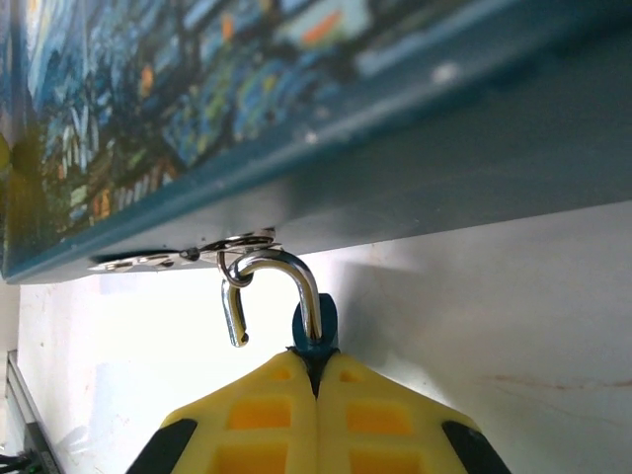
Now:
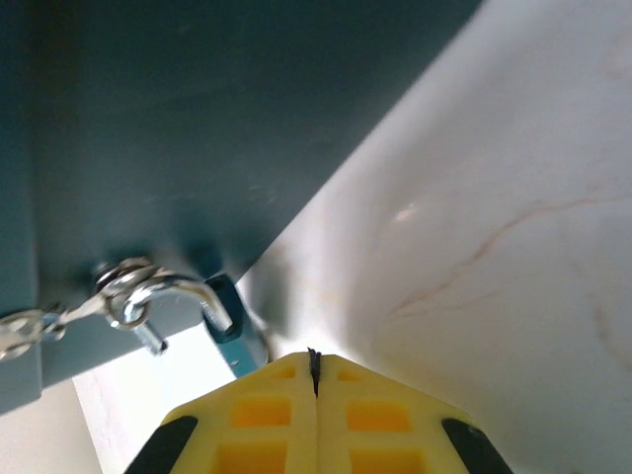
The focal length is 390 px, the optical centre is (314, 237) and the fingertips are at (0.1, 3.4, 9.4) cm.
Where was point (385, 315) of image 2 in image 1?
[475, 376]
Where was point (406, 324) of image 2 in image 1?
[494, 395]
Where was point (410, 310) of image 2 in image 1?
[507, 387]
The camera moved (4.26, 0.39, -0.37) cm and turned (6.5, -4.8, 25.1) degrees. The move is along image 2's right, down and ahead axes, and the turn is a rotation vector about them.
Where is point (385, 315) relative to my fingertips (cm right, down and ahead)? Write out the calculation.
In image 1: (475, 376)
Lens distortion: small
Corrected for the turn = (475, 376) rotated by (-6.5, 4.8, -25.1) degrees = (579, 337)
Shift in x = 579 - 385 = 194 px
Pixels from centre = 579 - 314 = 265 px
Depth = (focal length * move right - pixels from centre * move ahead) / shift = (390 * 4.26 - 265 * (-0.37)) / 194 = (1661.4 - (-98.05)) / 194 = 1759.45 / 194 = 9.1 cm
Right of the camera = (x - centre x) * depth / focal length = (385 - 314) * 9.1 / 390 = 1.7 cm
Down from the camera = (y - centre y) * depth / focal length = (315 - 237) * 9.1 / 390 = 1.8 cm
From the fingertips = (right, down, depth) - fingertips = (1.7, 1.8, 9.1) - (0.1, 3.4, 9.4) = (1.6, -1.6, -0.3) cm
Between the fingers? maybe
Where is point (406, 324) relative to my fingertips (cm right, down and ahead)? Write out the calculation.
In image 1: (494, 395)
Lens distortion: small
Corrected for the turn = (494, 395) rotated by (-6.5, 4.8, -25.1) degrees = (609, 347)
Shift in x = 609 - 406 = 203 px
Pixels from centre = 609 - 314 = 295 px
Depth = (focal length * move right - pixels from centre * move ahead) / shift = (390 * 4.26 - 295 * (-0.37)) / 203 = (1661.4 - (-109.15)) / 203 = 1770.55 / 203 = 8.7 cm
Right of the camera = (x - centre x) * depth / focal length = (406 - 314) * 8.7 / 390 = 2.1 cm
Down from the camera = (y - centre y) * depth / focal length = (324 - 237) * 8.7 / 390 = 1.9 cm
From the fingertips = (right, down, depth) - fingertips = (2.1, 1.9, 8.7) - (0.1, 3.4, 9.4) = (2.0, -1.5, -0.7) cm
Between the fingers? maybe
